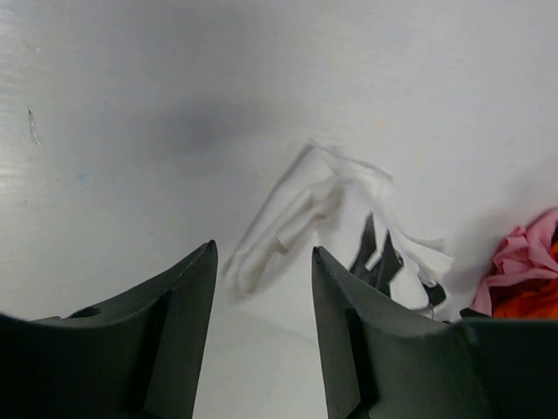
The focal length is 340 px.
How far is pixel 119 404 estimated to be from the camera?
0.217ft

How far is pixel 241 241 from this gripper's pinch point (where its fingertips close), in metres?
0.103

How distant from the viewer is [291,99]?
218mm

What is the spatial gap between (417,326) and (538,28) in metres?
0.371

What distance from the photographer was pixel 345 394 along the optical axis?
76mm

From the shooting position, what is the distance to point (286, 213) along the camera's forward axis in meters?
0.259

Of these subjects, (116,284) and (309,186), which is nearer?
(116,284)

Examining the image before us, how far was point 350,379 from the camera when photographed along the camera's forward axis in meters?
0.071

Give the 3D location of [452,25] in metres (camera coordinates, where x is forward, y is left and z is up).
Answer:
(0.256, -0.133, 0.141)

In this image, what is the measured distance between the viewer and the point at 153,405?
0.256 feet

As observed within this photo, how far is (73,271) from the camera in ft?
0.653

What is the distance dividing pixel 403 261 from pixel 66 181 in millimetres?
251

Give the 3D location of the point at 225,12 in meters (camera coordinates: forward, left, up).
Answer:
(0.177, 0.027, 0.104)

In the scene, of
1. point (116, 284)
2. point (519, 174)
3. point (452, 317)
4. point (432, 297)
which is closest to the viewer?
point (116, 284)

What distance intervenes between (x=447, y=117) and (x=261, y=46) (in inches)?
7.60

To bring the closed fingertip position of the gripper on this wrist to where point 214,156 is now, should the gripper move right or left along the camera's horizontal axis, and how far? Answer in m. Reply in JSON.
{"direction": "left", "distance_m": 0.033}

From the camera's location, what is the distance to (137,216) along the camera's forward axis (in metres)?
0.203

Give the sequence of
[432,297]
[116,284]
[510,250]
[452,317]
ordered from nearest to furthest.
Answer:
[116,284] → [432,297] → [510,250] → [452,317]

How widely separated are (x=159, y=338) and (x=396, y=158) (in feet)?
0.852

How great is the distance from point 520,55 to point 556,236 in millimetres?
329

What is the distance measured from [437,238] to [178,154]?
311 mm

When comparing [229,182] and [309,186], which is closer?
[229,182]

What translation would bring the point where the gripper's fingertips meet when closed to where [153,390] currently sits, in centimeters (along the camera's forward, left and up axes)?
(-7.3, 2.2, -2.3)

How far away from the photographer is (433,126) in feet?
0.973

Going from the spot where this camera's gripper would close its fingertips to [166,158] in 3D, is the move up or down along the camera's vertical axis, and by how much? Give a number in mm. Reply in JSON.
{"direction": "up", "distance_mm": 48}

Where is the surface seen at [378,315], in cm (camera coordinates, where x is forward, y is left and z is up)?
(7.6, -2.3, -2.3)
